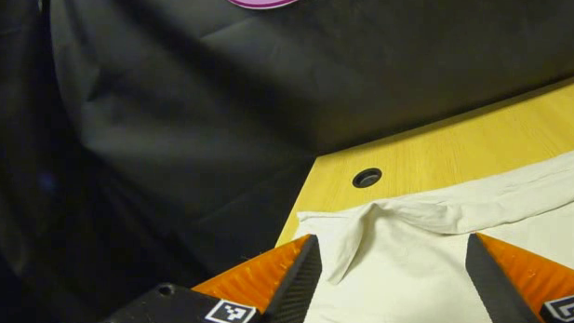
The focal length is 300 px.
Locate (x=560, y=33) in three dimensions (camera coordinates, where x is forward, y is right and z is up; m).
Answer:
(0.292, 0.442, 0.233)

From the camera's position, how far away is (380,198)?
0.405 metres

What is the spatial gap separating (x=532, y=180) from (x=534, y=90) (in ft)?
0.941

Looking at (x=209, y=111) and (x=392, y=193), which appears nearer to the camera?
(x=392, y=193)

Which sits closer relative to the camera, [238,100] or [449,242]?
[449,242]

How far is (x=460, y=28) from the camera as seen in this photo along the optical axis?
34.9cm

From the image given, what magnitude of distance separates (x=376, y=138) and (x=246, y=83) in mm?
262

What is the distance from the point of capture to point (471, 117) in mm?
445

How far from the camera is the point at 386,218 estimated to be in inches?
13.19

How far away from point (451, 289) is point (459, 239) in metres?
0.066

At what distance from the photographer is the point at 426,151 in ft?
1.451

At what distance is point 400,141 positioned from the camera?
1.659ft

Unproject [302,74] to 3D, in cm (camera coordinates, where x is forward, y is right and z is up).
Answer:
(47.3, 2.2, 16.0)

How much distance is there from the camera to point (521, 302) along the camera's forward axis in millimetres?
68

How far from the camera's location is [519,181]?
0.837 feet

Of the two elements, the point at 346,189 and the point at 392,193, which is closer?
the point at 392,193

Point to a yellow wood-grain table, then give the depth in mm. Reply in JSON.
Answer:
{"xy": [542, 129], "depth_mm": 314}

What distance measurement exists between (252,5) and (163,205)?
0.454 metres
